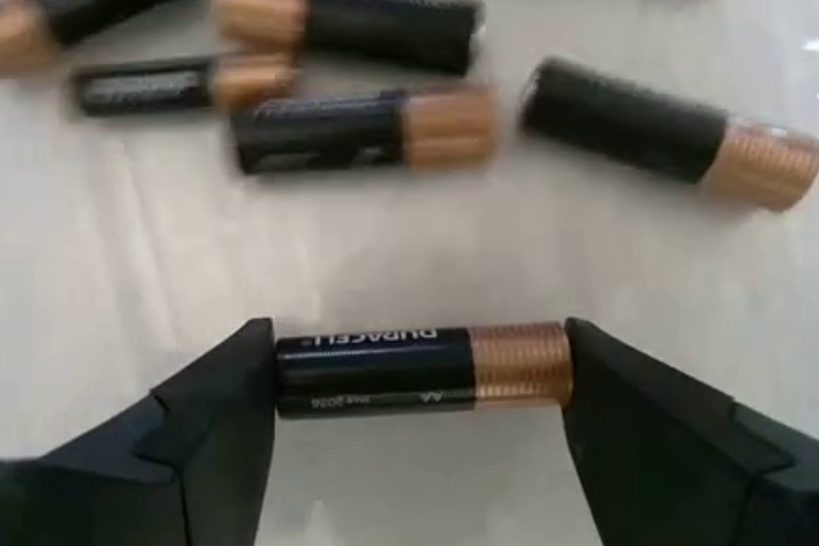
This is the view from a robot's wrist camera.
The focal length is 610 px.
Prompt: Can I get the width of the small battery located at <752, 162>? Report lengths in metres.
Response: 0.013 metres, roughly.

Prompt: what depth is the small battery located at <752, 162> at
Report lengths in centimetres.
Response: The depth is 10.3 centimetres.

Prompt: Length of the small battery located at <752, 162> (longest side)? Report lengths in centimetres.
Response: I make the small battery located at <752, 162> about 5.0 centimetres.

